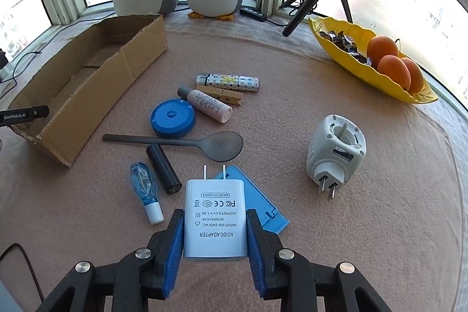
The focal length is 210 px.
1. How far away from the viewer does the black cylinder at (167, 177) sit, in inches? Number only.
7.1
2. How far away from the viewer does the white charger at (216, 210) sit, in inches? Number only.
4.4
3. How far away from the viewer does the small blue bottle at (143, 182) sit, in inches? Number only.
6.5
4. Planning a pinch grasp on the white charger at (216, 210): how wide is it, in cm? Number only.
3.3
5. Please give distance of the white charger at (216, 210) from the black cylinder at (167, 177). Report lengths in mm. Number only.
81
